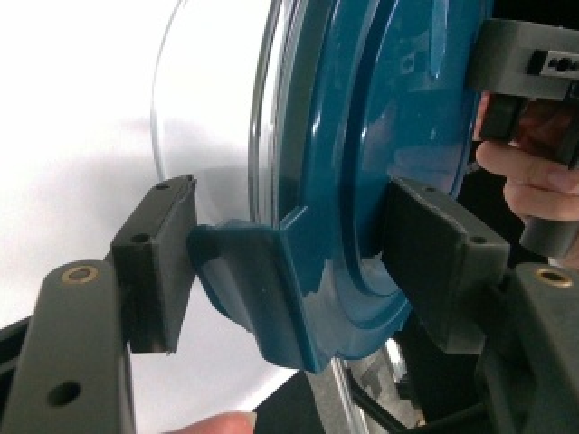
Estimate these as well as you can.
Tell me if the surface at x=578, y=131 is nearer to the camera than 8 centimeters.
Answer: Nope
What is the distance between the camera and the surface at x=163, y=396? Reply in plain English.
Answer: 15.6 centimeters, roughly.
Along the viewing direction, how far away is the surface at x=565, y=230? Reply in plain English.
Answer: 22.1 centimeters or so.
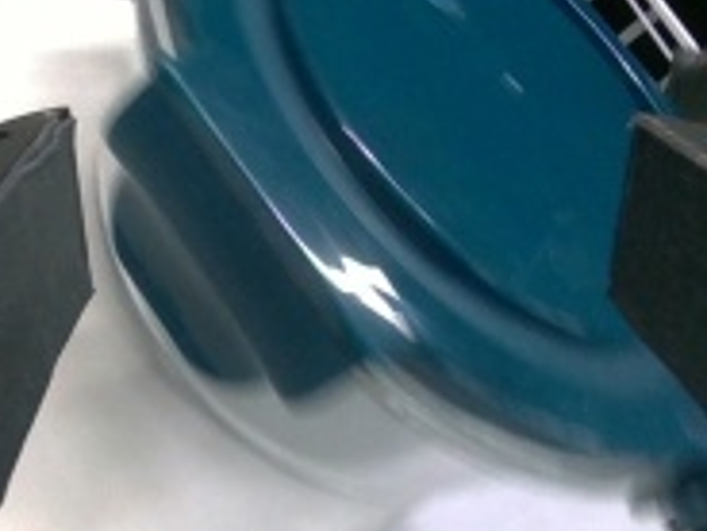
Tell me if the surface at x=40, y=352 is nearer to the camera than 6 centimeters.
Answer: Nope
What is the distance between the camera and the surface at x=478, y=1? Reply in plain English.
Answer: 18.6 centimeters, roughly.
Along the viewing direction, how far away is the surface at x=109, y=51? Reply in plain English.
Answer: 20.7 centimeters or so.
